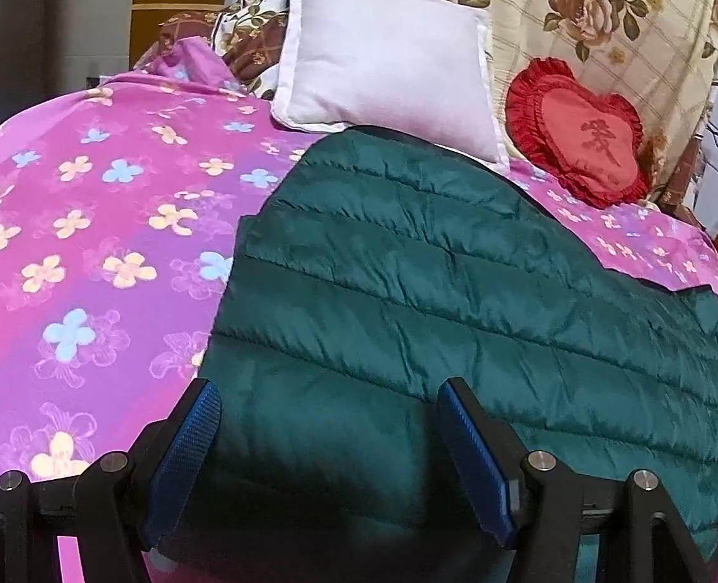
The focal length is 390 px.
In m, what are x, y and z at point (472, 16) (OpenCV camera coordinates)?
(0.244, -0.559, 0.626)

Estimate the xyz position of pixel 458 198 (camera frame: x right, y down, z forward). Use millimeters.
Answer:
(56, -52, 210)

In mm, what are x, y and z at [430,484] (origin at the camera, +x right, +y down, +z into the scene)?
(24, 62, 113)

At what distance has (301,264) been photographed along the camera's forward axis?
0.545 feet

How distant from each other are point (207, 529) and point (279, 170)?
0.36 meters

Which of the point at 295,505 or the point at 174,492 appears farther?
the point at 295,505

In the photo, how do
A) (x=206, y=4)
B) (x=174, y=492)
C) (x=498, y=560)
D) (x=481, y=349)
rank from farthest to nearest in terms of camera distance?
1. (x=206, y=4)
2. (x=481, y=349)
3. (x=498, y=560)
4. (x=174, y=492)

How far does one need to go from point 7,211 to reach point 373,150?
336 millimetres

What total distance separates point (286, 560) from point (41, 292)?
0.777ft

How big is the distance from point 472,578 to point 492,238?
15.5cm

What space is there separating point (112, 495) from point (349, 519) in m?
0.07

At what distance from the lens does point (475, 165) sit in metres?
0.24

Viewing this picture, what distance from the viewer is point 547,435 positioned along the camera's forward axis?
127mm

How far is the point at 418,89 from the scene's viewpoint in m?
0.54

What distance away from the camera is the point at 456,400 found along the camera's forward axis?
0.345 ft

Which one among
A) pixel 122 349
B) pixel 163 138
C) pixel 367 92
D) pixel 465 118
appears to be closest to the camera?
pixel 122 349

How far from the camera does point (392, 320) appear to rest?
15.1cm

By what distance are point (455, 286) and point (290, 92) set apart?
0.47 m

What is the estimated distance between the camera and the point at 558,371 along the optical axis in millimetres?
143

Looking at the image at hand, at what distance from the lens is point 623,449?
124 millimetres

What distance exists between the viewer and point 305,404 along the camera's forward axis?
0.405ft

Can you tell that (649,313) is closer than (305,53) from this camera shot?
Yes

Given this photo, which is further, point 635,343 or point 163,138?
point 163,138
